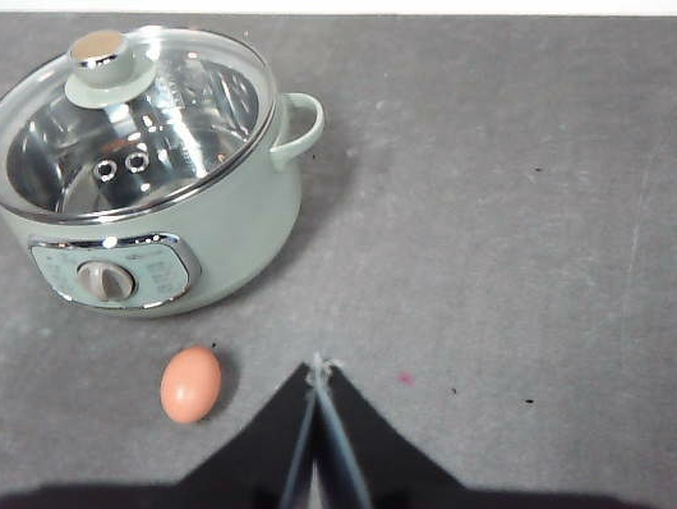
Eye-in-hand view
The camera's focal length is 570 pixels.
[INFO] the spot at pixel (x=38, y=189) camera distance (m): 0.473
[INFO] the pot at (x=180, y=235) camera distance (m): 0.403
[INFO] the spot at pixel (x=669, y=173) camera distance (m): 0.535
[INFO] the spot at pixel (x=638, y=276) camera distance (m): 0.469
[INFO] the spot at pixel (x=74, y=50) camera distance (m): 0.427
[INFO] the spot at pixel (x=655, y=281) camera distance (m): 0.464
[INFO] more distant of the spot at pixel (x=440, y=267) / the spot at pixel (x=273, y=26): spot at pixel (x=273, y=26)
